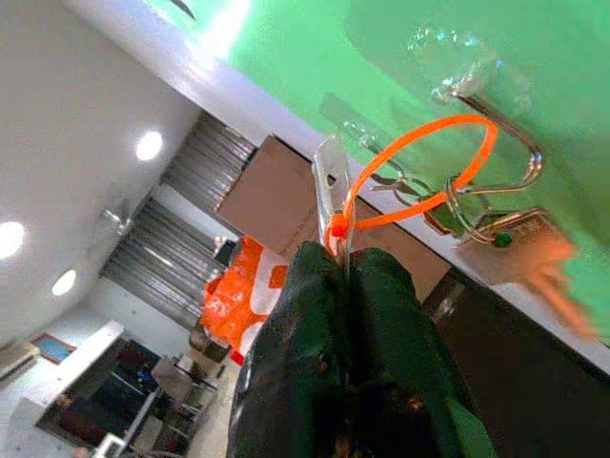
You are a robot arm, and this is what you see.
The distance from the camera to point x=325, y=274 is 0.075 m.
Seen from the camera, point x=350, y=440 lies at a depth of 0.061 m.
Measured in 3D, the distance from point x=325, y=274 to point x=598, y=165 is 0.058 m.
